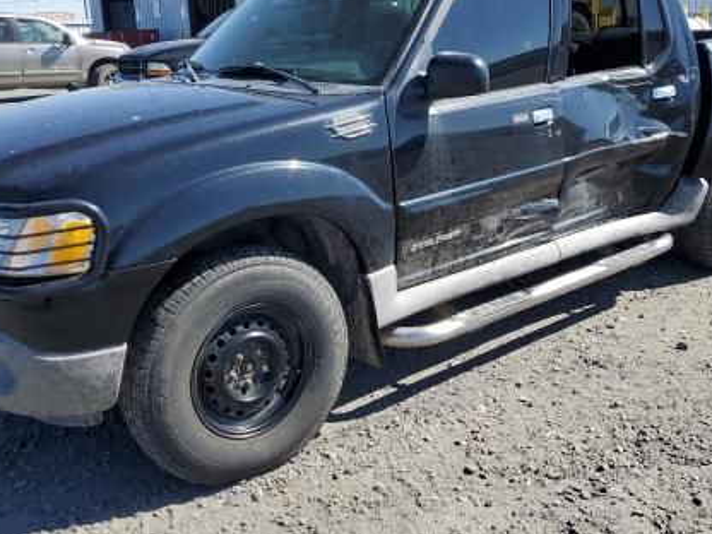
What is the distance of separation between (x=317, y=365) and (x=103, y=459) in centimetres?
94

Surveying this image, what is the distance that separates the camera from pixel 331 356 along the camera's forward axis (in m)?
3.34

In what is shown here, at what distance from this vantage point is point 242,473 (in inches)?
127

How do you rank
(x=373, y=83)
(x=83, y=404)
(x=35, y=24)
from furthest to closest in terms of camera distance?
(x=35, y=24) > (x=373, y=83) > (x=83, y=404)

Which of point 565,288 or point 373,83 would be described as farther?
point 565,288

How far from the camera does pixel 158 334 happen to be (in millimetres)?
2874

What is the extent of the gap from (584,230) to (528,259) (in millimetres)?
533

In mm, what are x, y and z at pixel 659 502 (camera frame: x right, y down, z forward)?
(1058, 818, 3058)

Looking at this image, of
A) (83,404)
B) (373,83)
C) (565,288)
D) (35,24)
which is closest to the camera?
(83,404)

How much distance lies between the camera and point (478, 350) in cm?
438

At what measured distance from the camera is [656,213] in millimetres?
4843

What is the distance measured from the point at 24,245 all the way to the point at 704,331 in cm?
343

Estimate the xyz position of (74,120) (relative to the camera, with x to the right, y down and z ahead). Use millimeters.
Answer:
(-1081, -562, 3312)

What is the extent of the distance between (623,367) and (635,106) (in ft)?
4.46

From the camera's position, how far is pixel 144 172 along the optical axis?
2812 mm

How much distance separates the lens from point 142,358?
288 centimetres

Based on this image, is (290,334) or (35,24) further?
(35,24)

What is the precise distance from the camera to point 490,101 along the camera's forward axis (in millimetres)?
3761

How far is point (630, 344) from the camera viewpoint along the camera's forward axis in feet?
14.5

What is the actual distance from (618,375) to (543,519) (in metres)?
1.28

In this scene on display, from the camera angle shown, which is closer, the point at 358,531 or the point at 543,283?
the point at 358,531

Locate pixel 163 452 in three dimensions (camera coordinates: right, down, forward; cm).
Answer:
(-66, 64, 301)

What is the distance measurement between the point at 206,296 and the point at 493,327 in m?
2.15
